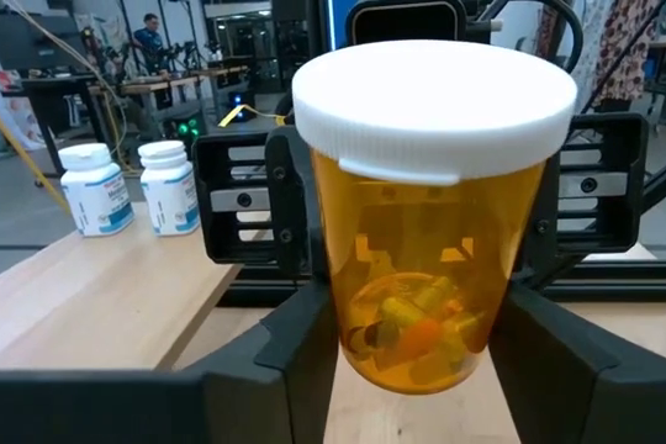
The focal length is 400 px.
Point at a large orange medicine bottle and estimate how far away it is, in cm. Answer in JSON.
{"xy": [433, 119], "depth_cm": 5.5}
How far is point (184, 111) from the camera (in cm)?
438.9
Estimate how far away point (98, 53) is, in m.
3.872
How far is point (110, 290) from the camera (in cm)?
29.9
